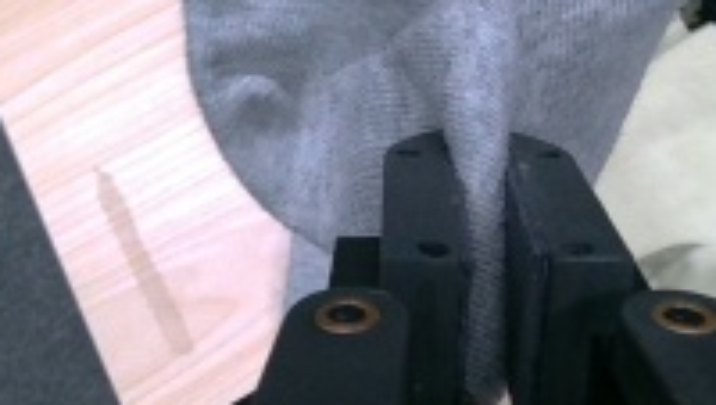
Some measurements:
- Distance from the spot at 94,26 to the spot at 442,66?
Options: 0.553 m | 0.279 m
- 0.279 m
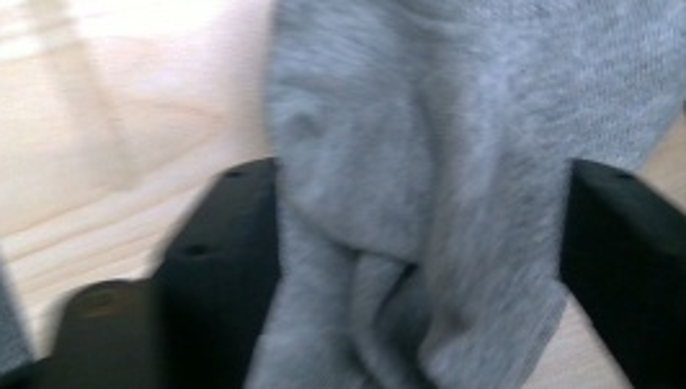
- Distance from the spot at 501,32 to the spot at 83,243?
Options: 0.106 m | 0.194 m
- 0.106 m
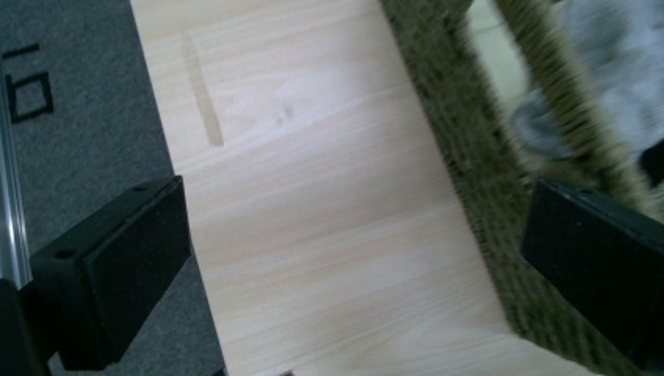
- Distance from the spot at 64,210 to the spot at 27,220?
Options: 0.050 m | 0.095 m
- 0.095 m
